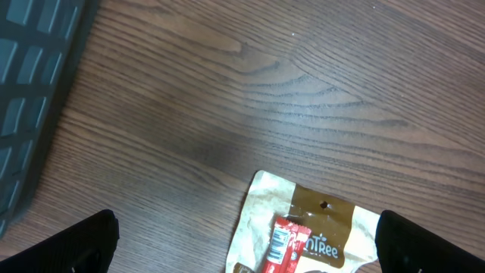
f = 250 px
Question: Tell me how the hand must move, in its own frame, to be at the brown snack pouch at (x=339, y=249). [metres] Return JSON. Count right and down and forward as positive.
Answer: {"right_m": 0.097, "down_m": 0.139, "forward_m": 0.101}

